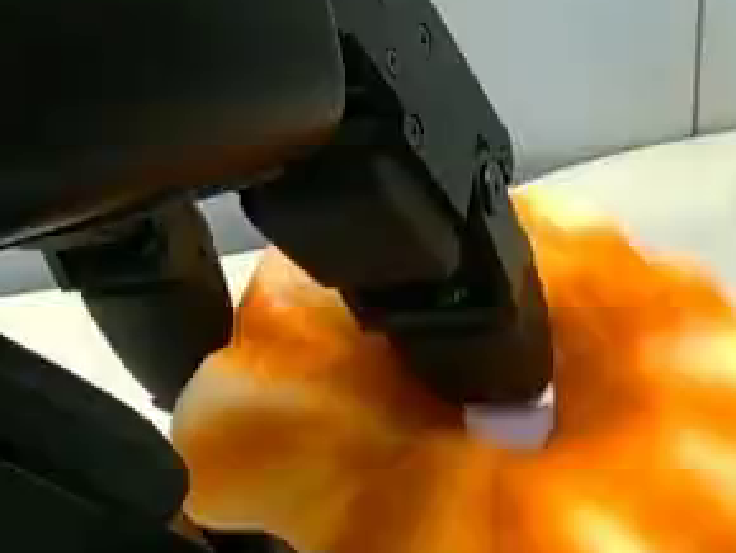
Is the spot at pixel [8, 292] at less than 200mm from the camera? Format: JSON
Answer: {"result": false}
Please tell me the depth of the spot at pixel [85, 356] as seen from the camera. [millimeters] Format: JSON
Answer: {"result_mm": 362}
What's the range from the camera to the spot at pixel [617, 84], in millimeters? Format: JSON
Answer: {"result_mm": 456}
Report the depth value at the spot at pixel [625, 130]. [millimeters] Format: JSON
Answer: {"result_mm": 469}
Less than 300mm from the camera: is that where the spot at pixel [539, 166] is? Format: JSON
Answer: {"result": false}
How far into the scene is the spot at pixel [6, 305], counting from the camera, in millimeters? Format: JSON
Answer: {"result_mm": 408}
